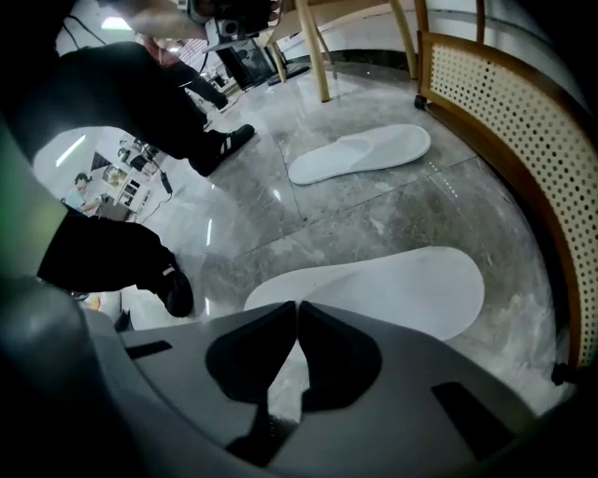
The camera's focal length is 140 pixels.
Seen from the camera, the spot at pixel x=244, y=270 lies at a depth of 0.239m.
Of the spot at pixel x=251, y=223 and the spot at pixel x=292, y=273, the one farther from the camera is the spot at pixel x=251, y=223.
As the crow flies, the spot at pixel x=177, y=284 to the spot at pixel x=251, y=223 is 0.234m.
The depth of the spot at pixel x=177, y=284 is 0.260m.
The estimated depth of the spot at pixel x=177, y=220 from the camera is 0.451m.
